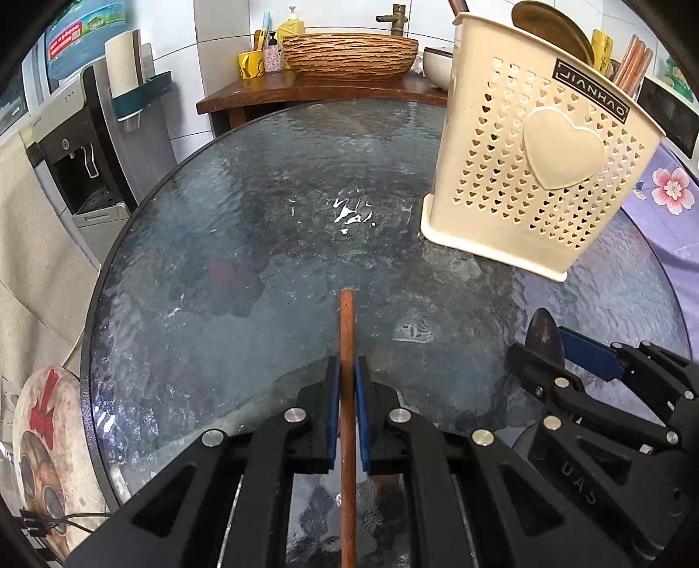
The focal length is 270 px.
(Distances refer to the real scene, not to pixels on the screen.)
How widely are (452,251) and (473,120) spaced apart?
98mm

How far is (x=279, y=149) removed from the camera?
275 millimetres

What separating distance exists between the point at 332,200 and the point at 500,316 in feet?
0.518

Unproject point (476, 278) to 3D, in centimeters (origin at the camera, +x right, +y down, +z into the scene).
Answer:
(8.9, -1.2, 17.1)

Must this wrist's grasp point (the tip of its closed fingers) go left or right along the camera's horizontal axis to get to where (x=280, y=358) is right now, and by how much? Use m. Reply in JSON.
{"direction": "left", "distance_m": 0.036}

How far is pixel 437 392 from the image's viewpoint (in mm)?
127

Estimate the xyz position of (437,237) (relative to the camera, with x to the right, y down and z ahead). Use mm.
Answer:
(63, -42, 182)

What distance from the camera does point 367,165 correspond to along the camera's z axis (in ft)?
0.828

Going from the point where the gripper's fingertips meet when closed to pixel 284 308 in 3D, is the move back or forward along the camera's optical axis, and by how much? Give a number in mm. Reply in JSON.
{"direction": "forward", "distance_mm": 23}

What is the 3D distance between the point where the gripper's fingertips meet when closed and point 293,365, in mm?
29

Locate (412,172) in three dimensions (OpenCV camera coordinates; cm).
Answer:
(6.5, -12.5, 24.8)

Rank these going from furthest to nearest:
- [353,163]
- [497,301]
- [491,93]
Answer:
[353,163], [497,301], [491,93]

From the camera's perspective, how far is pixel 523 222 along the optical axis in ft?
0.475

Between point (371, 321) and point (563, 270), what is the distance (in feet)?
0.535

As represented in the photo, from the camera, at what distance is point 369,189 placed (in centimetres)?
22.5

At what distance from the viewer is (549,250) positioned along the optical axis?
0.501 ft

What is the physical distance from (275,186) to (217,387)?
0.180m

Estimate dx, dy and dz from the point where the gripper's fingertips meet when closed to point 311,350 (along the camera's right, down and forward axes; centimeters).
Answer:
(-2.0, -0.6, 0.8)

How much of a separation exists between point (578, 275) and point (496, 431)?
176 mm

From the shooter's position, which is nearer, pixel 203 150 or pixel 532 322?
pixel 532 322

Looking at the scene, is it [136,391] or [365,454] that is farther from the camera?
[136,391]

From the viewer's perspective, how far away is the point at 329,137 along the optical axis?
0.971 ft

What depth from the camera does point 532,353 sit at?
10.8 cm

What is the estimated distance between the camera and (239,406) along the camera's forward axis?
11.9 centimetres

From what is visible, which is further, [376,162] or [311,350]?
[376,162]

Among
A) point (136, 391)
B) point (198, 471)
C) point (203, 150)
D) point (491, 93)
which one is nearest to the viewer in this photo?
point (198, 471)

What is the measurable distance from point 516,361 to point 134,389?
0.220 m
